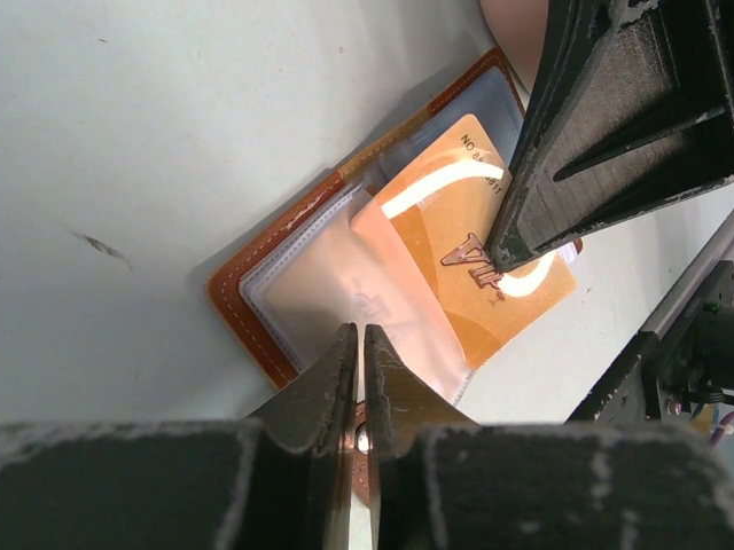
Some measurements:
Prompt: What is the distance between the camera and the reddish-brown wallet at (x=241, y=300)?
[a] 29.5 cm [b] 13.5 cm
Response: b

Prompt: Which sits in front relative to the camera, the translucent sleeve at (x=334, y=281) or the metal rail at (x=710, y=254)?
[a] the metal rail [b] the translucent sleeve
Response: b

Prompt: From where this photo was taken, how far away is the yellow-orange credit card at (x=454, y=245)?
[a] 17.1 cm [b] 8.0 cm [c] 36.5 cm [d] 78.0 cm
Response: a

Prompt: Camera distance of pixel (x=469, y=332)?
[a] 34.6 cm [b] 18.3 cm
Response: b

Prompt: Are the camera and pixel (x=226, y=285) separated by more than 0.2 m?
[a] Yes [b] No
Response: b

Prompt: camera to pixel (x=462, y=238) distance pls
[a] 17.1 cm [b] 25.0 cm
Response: a

